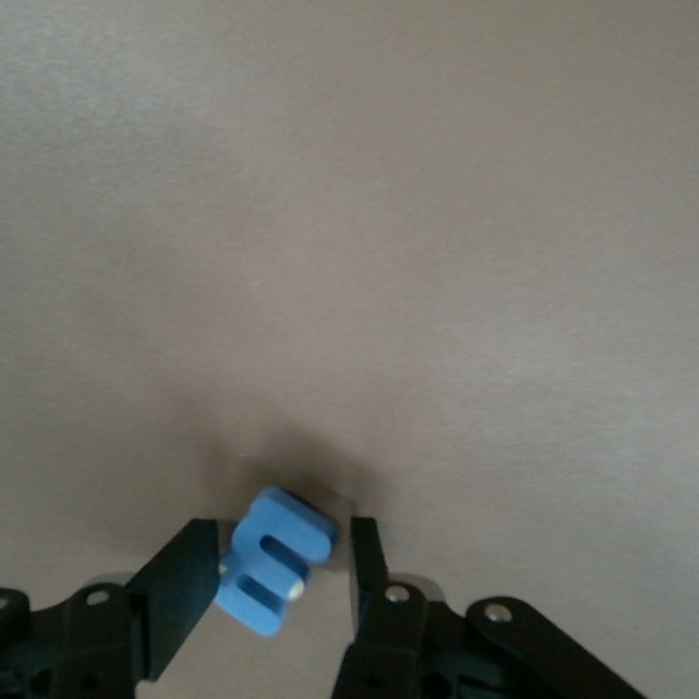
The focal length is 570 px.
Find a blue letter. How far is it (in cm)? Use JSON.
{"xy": [273, 561], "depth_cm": 14.7}
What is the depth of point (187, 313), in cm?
15.2
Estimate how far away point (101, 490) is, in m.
0.157
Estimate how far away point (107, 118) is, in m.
0.145
